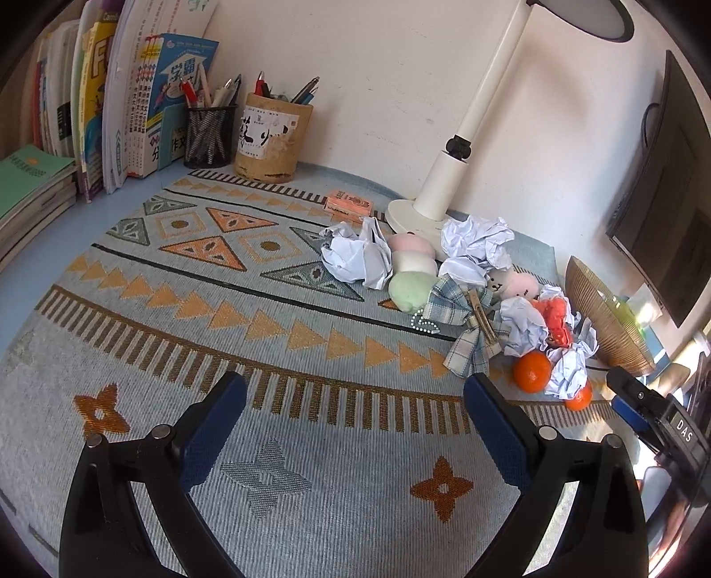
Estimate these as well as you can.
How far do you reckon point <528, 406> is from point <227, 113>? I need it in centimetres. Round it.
About 51 cm, straight-line.
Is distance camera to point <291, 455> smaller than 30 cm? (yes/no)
yes
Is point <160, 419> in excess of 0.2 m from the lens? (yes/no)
no
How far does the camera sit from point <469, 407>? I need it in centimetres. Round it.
Its depth is about 10 cm.
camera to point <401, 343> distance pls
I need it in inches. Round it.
The depth is 8 in.
